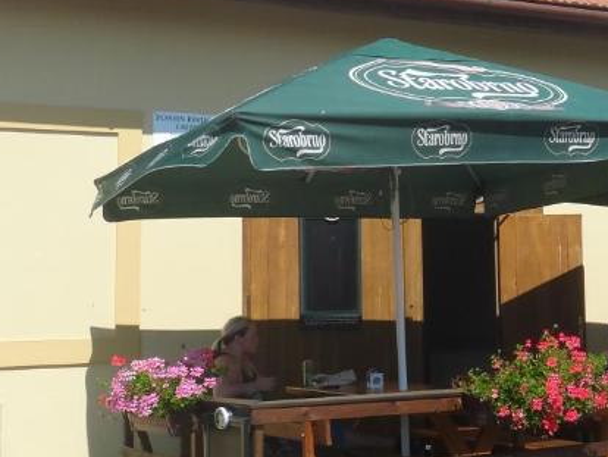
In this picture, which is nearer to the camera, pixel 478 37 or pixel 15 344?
pixel 15 344

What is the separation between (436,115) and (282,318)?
3.49 meters

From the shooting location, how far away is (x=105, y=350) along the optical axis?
8709mm

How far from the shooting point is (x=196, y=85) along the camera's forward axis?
29.9 feet

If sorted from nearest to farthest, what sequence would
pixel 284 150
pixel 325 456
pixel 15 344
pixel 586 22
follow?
1. pixel 284 150
2. pixel 325 456
3. pixel 15 344
4. pixel 586 22

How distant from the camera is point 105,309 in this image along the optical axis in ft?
28.7

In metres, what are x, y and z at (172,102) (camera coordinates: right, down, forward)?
(-0.91, -0.88, 9.02)

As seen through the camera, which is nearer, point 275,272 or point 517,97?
point 517,97

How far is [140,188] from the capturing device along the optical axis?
7.31 meters

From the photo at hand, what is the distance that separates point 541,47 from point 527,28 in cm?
24

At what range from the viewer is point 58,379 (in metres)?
8.58

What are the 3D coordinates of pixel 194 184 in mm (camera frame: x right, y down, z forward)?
(-621, -258, 7458)

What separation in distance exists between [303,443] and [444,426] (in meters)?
0.72

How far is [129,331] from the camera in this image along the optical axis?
346 inches

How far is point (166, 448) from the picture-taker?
8682mm

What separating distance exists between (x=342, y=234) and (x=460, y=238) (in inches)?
67.8

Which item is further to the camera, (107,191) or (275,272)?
(275,272)

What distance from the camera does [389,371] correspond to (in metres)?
9.38

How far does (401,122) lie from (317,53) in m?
3.79

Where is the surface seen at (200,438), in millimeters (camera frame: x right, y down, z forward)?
(-492, 1016, 6413)

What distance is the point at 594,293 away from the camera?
33.8 ft

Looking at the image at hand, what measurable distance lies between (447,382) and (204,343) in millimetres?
2286

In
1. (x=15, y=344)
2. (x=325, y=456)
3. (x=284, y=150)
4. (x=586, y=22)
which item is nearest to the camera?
(x=284, y=150)
